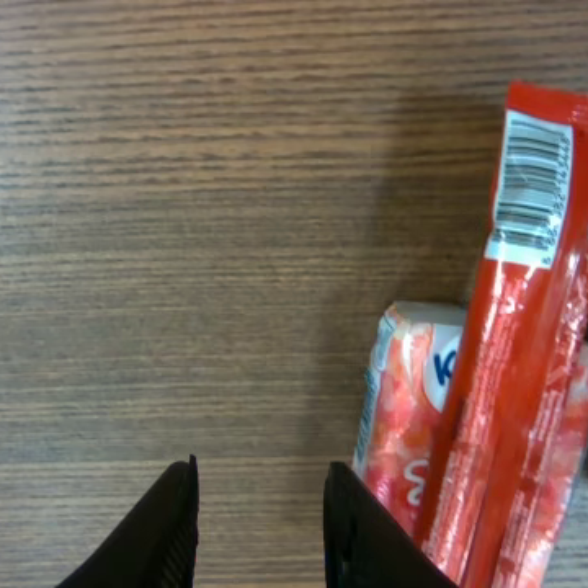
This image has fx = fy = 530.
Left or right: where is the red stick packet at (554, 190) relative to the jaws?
Right.
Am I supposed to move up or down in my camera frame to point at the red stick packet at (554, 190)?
Up.
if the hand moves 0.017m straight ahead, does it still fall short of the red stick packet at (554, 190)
Yes.
